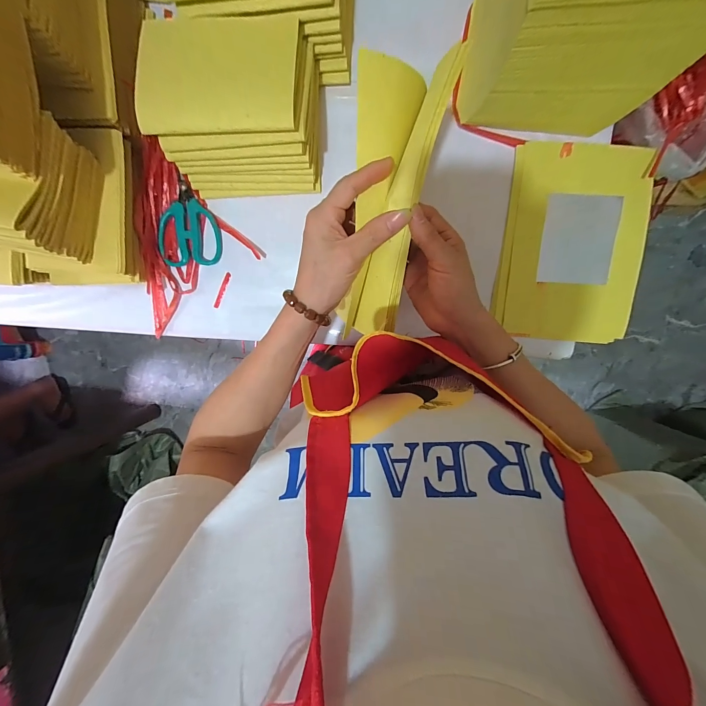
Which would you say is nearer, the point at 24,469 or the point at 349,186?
the point at 349,186

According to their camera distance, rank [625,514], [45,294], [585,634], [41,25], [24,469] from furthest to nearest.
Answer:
[24,469], [45,294], [41,25], [625,514], [585,634]

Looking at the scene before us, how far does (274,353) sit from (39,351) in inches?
71.27

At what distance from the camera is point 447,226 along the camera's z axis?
27.9cm

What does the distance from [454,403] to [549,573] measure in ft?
0.304

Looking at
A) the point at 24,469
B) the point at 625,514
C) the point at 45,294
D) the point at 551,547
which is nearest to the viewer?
the point at 551,547

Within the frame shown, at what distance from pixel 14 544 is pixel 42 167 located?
1.363m

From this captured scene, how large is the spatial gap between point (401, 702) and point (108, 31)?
0.592 meters

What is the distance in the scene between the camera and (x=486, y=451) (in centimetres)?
17.2

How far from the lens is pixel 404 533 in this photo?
158mm

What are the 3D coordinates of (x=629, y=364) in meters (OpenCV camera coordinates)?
(1.137, 0.045, 1.289)

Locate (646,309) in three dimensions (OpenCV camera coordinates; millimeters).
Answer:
(1212, -179, 1294)

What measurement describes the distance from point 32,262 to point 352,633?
0.528 m

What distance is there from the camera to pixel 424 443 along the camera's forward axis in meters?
0.180

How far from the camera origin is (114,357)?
56.87 inches

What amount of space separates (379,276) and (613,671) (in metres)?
0.267

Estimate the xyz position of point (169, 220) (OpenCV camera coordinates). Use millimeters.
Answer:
(-247, -178, 421)

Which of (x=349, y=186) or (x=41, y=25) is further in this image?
(x=41, y=25)

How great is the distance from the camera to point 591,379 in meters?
1.309

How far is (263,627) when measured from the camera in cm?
13.9

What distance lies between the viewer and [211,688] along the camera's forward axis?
130 millimetres

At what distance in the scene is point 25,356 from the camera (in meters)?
1.415

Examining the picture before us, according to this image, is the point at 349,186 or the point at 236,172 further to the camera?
the point at 236,172
